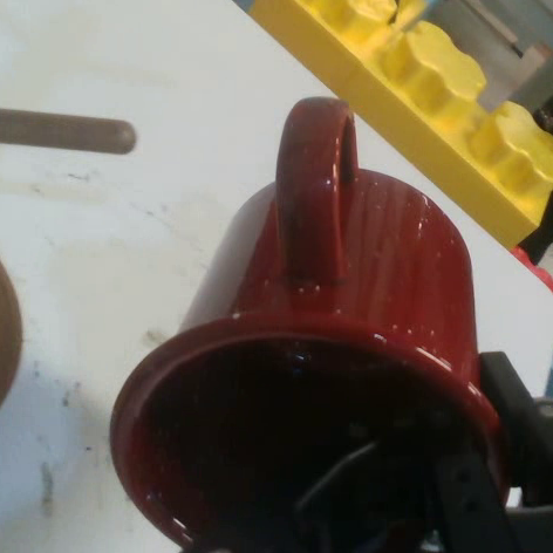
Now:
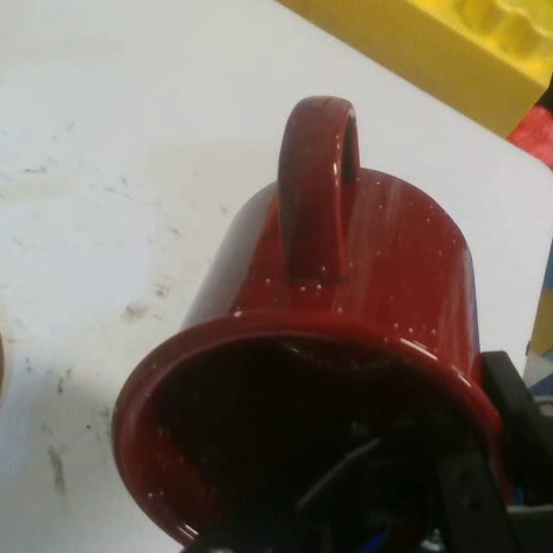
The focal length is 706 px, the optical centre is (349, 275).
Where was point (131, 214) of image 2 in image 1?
[165, 243]
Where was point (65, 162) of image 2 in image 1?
[109, 177]
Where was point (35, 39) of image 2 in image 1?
[99, 59]
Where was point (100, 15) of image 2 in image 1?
[162, 55]
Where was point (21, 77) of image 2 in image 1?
[80, 89]
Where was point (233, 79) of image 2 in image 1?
[277, 143]
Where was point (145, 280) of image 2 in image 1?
[170, 309]
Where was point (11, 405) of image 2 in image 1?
[11, 408]
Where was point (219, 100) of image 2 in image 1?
[262, 158]
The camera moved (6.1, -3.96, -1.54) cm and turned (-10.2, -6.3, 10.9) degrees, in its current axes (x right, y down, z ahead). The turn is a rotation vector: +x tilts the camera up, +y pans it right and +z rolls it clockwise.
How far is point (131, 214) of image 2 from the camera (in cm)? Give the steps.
Same point in image 1: (165, 243)
Lens distortion: small
With the camera's turn undone = (165, 243) rotated by (10.2, 6.3, -10.9) degrees = (228, 146)
Parallax in x = 228 - 131 = 97 px
Pixels from centre = 228 - 349 = -121 px
Depth = (focal length * move right - pixels from centre * move ahead) / parallax = (706 * 6.1 - (-121) * (-1.54)) / 97 = (4306.6 - 186.34) / 97 = 4120.26 / 97 = 42.5 cm
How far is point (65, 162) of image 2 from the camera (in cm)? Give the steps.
Same point in image 1: (109, 177)
Lens distortion: small
With the camera's turn undone = (109, 177) rotated by (10.2, 6.3, -10.9) degrees = (160, 91)
Parallax in x = 160 - 65 = 95 px
Pixels from centre = 160 - 349 = -189 px
Depth = (focal length * move right - pixels from centre * move ahead) / parallax = (706 * 6.1 - (-189) * (-1.54)) / 95 = (4306.6 - 291.06) / 95 = 4015.54 / 95 = 42.3 cm
